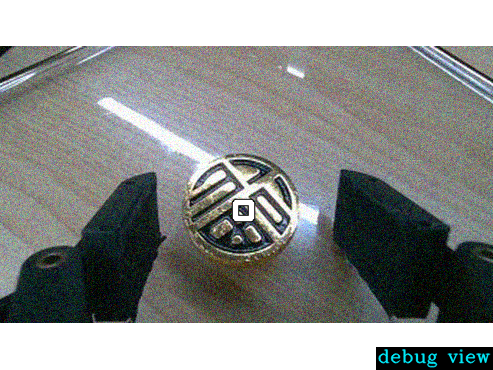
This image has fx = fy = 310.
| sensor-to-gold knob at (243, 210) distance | 4 inches. |
